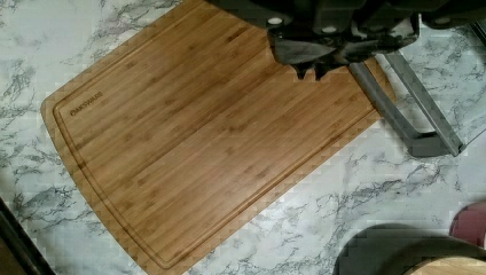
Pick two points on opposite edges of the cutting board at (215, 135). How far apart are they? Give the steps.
Actual size: about 29.3 cm
Endpoints: (136, 35), (269, 203)
Size in pixels = sqrt((269 - 136)^2 + (203 - 35)^2) = 214 px
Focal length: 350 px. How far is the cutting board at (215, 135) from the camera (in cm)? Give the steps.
Depth = focal length * actual size / size in pixels = 350 * 29.3 / 214 = 47.9 cm
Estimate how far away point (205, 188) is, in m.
0.466
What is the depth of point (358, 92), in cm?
47.9
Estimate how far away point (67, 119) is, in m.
0.476
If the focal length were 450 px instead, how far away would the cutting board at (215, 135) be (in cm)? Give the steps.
Depth = focal length * actual size / size in pixels = 450 * 29.3 / 214 = 61.6 cm
